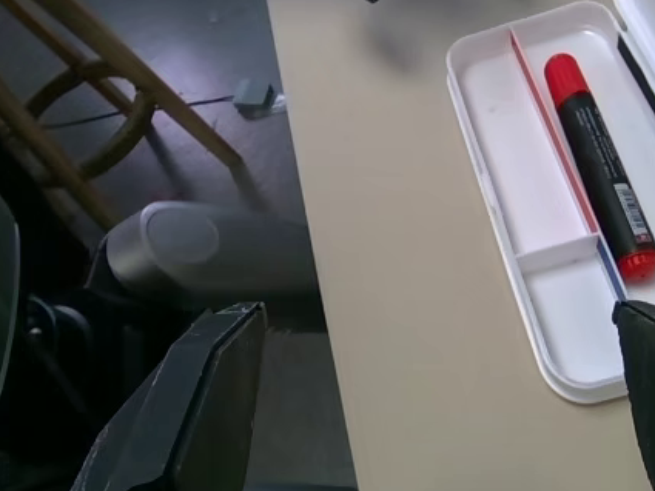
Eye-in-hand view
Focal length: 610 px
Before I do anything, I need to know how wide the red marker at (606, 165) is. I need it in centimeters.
1.7 centimeters
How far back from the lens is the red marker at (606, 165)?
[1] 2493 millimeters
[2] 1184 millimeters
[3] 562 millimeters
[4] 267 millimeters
[4]
